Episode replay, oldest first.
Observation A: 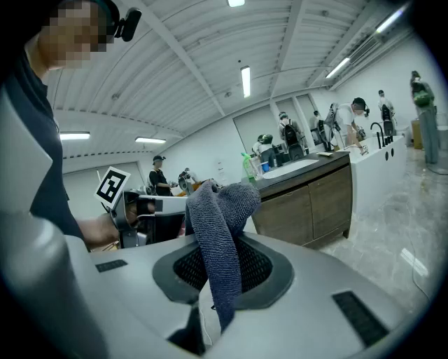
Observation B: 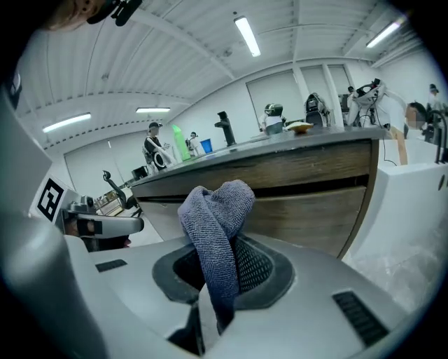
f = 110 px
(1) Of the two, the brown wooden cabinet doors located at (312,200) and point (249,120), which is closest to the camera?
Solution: The brown wooden cabinet doors located at (312,200) sits closer.
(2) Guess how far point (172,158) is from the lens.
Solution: 0.49 m.
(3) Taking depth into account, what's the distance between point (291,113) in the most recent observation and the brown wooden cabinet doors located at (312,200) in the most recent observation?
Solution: 3.71 m or so.
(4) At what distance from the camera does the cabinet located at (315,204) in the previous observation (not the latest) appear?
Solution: 0.54 m.
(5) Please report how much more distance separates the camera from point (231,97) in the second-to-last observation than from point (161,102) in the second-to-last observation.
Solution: Point (231,97) in the second-to-last observation sits 0.90 m further back.
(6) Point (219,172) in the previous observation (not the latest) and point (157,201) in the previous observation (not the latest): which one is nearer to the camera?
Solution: Should be point (157,201) in the previous observation (not the latest).
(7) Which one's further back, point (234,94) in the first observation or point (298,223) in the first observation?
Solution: It would be point (234,94) in the first observation.
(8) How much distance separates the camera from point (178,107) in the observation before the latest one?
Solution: Approximately 2.42 m.
